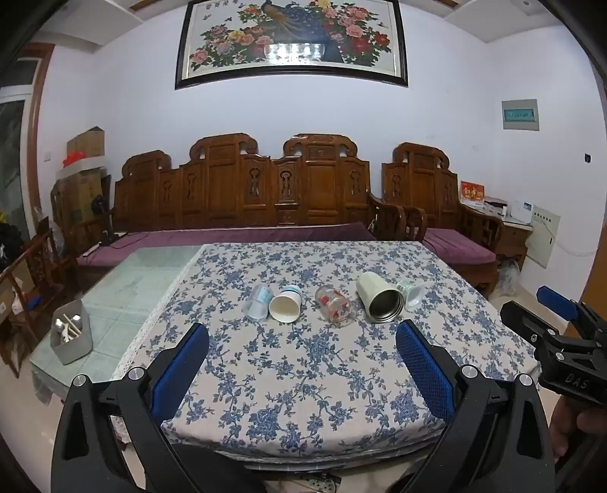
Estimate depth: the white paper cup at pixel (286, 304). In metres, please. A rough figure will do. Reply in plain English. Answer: About 0.5m.
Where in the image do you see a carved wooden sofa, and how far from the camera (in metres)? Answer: (243, 197), 1.6m
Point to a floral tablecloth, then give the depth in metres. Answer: (304, 372), 0.4m
